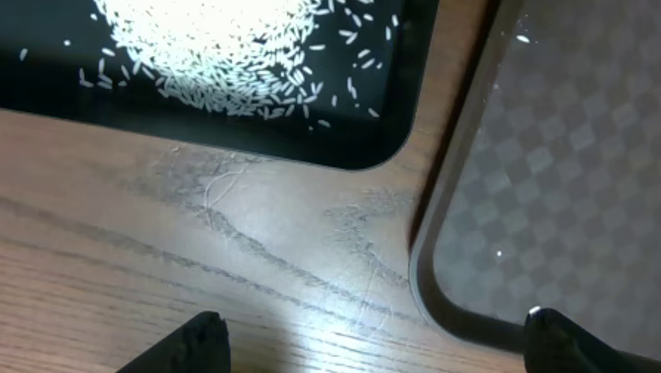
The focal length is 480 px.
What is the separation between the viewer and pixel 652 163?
0.243 meters

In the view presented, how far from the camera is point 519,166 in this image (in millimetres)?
244

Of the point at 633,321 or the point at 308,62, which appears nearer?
the point at 308,62

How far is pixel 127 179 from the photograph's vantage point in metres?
0.253

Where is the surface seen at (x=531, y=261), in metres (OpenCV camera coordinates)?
(0.111, 0.041, 0.258)

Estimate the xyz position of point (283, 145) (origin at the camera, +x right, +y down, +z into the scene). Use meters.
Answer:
(-0.022, -0.020, 0.237)

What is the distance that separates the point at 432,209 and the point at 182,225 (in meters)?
0.131

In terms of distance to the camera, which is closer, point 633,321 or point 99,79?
point 99,79

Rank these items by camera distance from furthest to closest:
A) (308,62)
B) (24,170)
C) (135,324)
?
(135,324)
(24,170)
(308,62)

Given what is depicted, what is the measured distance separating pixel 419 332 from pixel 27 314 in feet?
0.702

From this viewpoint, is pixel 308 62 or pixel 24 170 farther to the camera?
pixel 24 170

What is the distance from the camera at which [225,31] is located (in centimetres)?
22.9

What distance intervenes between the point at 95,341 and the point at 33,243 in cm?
6.3

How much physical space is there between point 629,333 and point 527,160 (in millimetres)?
126

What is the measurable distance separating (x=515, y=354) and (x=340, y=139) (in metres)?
0.155

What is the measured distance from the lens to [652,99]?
0.767 ft

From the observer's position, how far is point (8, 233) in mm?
262

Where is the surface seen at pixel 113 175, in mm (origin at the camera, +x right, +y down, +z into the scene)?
(-109, -6, 253)

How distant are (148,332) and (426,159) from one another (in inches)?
7.06

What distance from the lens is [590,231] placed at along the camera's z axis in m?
0.253

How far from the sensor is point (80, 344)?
0.916ft

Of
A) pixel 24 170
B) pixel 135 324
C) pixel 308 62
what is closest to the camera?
pixel 308 62

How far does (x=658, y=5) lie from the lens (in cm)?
22.2
